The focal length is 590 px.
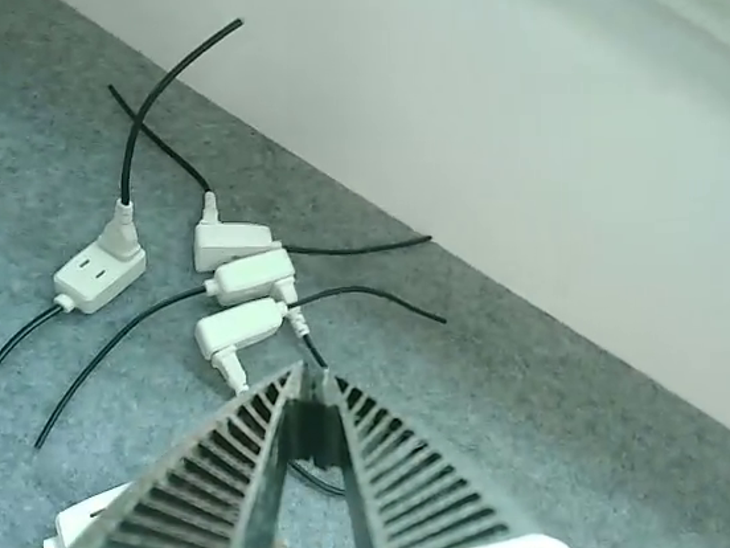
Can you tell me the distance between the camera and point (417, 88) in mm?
397

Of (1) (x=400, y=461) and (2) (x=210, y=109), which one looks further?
(2) (x=210, y=109)

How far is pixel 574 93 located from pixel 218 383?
0.273 meters

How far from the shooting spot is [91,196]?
1.330ft

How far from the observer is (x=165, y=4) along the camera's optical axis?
452mm

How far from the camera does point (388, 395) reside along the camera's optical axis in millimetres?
392

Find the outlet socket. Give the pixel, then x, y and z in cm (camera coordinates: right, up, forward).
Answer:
(93, 277), at (-16.0, -0.2, 35.3)

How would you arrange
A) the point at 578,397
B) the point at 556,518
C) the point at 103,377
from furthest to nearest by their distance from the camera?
the point at 578,397 > the point at 556,518 > the point at 103,377

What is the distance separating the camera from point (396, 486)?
88mm

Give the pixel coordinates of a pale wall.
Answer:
[562, 117]

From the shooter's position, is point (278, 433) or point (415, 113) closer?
point (278, 433)

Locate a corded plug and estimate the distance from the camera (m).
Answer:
(124,225), 0.351 m

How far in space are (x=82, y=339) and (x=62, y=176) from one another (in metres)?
0.124

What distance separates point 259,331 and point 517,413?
188 millimetres

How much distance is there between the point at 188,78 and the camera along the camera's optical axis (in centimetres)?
49.1

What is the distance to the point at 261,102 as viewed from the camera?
1.542ft

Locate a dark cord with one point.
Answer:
(314, 348)

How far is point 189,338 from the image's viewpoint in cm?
37.2

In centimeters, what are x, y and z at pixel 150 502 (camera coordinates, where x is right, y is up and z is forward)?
(-3.0, -3.2, 8.5)

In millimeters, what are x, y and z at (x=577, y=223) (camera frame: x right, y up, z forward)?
(144, 35, 406)

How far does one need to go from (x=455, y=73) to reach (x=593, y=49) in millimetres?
84
